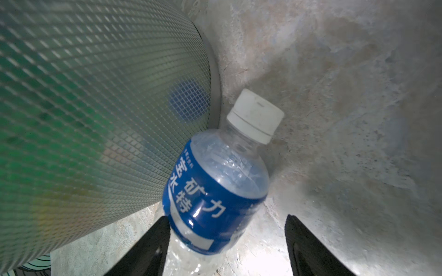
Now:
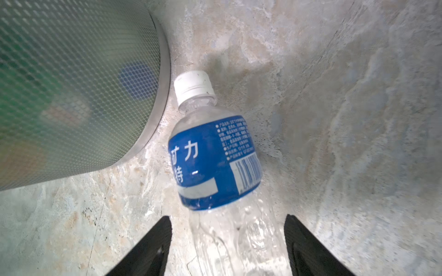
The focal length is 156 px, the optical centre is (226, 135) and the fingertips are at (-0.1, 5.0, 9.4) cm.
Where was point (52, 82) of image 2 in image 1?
[104, 125]
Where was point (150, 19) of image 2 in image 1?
[196, 32]
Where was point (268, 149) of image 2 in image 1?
[384, 175]
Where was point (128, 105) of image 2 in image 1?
[183, 133]
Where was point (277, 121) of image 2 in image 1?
[396, 130]
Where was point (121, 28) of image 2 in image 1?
[168, 49]
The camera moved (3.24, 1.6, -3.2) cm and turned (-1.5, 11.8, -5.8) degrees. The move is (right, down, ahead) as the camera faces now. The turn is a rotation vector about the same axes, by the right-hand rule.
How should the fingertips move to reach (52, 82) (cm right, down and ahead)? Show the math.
Match in image 1: (104, 125)
Lens distortion: small, but non-square pixels can throw off triangulation
Estimated depth ≈ 9.2 cm
Right of the camera ≈ -10.4 cm
Down from the camera ≈ -3.0 cm
From the fingertips = (right, down, depth) - fingertips = (-10.4, -3.0, 9.2) - (-0.1, 5.0, 9.4) = (-10.3, -8.0, -0.2) cm
Between the fingers? no
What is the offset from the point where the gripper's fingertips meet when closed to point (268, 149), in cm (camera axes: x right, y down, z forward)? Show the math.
Match in image 1: (384, 175)
Lens distortion: small
Without the rotation = (384, 175) rotated by (1.5, -11.8, 5.8) degrees = (325, 177)
Shift in x = 325 - 268 = 57 px
Pixels from centre = 325 - 226 = 99 px
Depth = (focal length × move right - pixels from centre × move ahead) / shift = (156 × 3.24 - 99 × (-3.2)) / 57 = (505.44 - (-316.8)) / 57 = 822.24 / 57 = 14.4 cm
Right of the camera = (x - centre x) × depth / focal length = (268 - 226) × 14.4 / 156 = 3.9 cm
Down from the camera = (y - centre y) × depth / focal length = (149 - 135) × 14.4 / 156 = 1.3 cm
From the fingertips = (right, down, depth) - fingertips = (3.9, 1.3, 14.4) - (-0.1, 5.0, 9.4) = (4.0, -3.7, 5.0) cm
Between the fingers? no
